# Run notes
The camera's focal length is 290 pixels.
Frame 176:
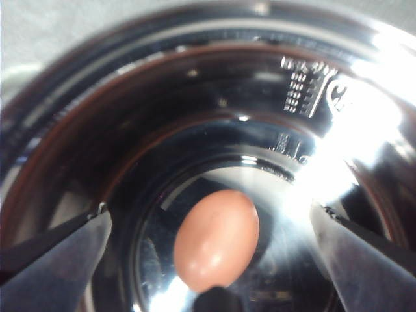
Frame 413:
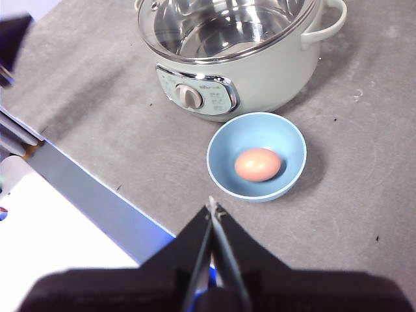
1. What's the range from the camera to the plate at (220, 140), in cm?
38.2 centimeters.
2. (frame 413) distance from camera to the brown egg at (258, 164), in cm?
36.5 centimeters.
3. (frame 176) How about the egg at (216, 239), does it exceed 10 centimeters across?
Nope.
